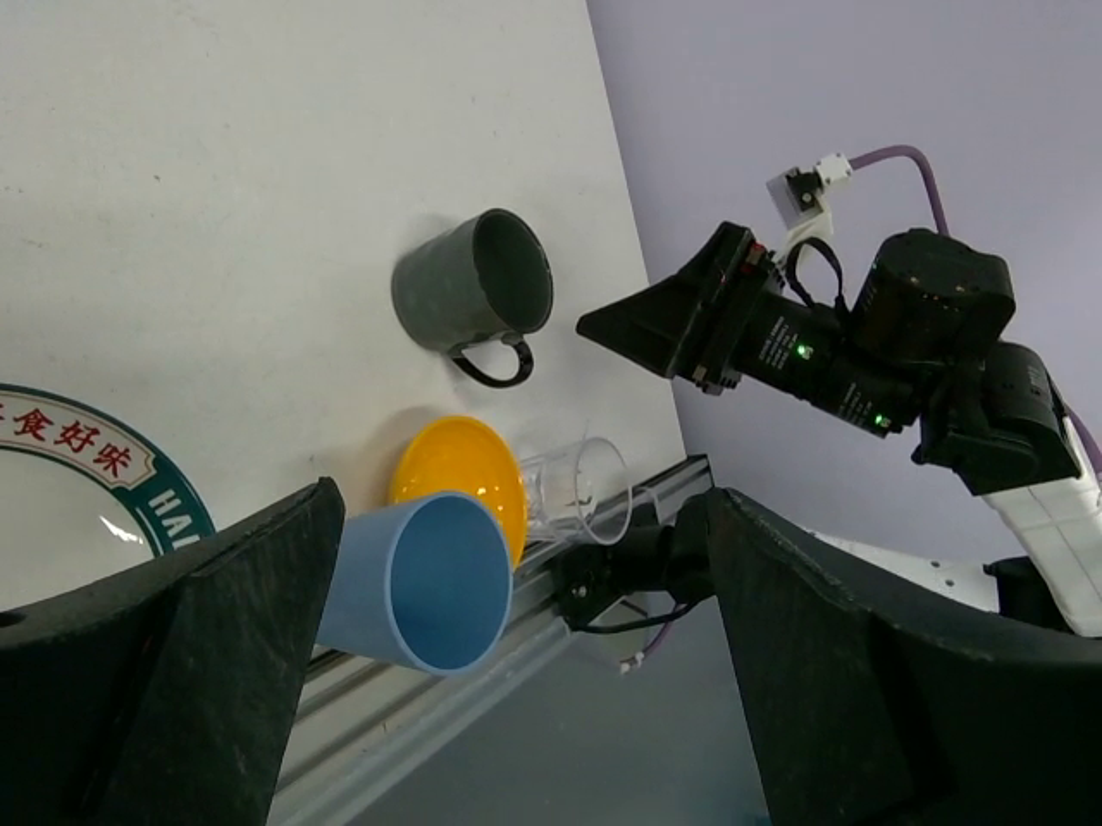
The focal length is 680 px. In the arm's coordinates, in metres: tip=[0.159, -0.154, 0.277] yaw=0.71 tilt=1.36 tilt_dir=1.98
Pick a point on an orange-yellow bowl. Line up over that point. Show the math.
Orange-yellow bowl: pixel (457, 455)
Going straight down, the gripper lands at: (57, 561)
Gap right in the picture ≈ 0.219 m
Gap up in the picture ≈ 0.095 m
Picture right, in the arm's axes = (cos(yaw), sin(yaw)) = (cos(0.71), sin(0.71)) = (0.758, 0.652)
Picture up, in the arm's axes = (-sin(yaw), cos(yaw)) = (-0.652, 0.758)
Move = gap right × picture right + gap up × picture up = 0.219 × (0.758, 0.652) + 0.095 × (-0.652, 0.758) = (0.104, 0.215) m
Goal = tip + move = (0.159, -0.154) + (0.104, 0.215) = (0.263, 0.061) m
Length of the move = √(0.104² + 0.215²) = 0.239 m
Lined up before the move (within 0.02 m)? 0.239 ≥ 0.02, so no
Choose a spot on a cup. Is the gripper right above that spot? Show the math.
Cup: pixel (419, 601)
Going straight down, the gripper lands at: (57, 561)
Gap right in the picture ≈ 0.148 m
Gap up in the picture ≈ -0.011 m
Picture right, in the arm's axes = (cos(yaw), sin(yaw)) = (cos(0.71), sin(0.71)) = (0.758, 0.652)
Picture up, in the arm's axes = (-sin(yaw), cos(yaw)) = (-0.652, 0.758)
Move = gap right × picture right + gap up × picture up = 0.148 × (0.758, 0.652) + (-0.011) × (-0.652, 0.758) = (0.119, 0.088) m
Goal = tip + move = (0.159, -0.154) + (0.119, 0.088) = (0.278, -0.066) m
Length of the move = √(0.119² + 0.088²) = 0.148 m
Lined up (within 0.02 m)? 0.148 ≥ 0.02, so no
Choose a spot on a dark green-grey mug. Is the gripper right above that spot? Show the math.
Dark green-grey mug: pixel (476, 284)
Going straight down, the gripper lands at: (57, 561)
Gap right in the picture ≈ 0.172 m
Gap up in the picture ≈ 0.192 m
Picture right, in the arm's axes = (cos(yaw), sin(yaw)) = (cos(0.71), sin(0.71)) = (0.758, 0.652)
Picture up, in the arm's axes = (-sin(yaw), cos(yaw)) = (-0.652, 0.758)
Move = gap right × picture right + gap up × picture up = 0.172 × (0.758, 0.652) + 0.192 × (-0.652, 0.758) = (0.005, 0.258) m
Goal = tip + move = (0.159, -0.154) + (0.005, 0.258) = (0.164, 0.104) m
Length of the move = √(0.005² + 0.258²) = 0.258 m
Lined up (within 0.02 m)? 0.258 ≥ 0.02, so no
